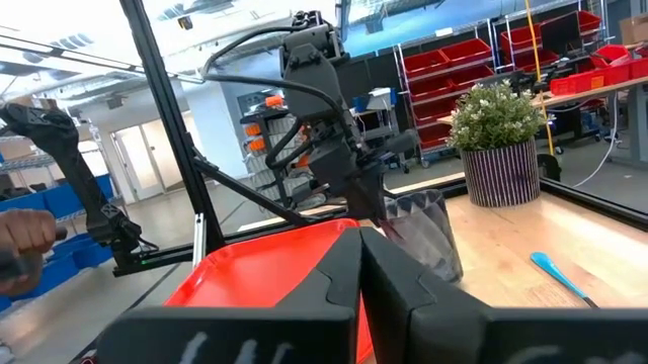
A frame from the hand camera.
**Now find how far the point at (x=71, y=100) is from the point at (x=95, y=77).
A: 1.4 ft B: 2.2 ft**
A

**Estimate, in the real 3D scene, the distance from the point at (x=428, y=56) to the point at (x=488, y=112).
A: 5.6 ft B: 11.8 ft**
B

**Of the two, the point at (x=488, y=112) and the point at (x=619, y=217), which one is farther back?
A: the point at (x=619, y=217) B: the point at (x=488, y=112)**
B

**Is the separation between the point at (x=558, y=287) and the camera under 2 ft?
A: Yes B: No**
A

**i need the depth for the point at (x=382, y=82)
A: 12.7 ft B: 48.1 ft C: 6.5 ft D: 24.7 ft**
A

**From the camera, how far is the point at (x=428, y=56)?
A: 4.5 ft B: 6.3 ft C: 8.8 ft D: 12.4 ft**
D

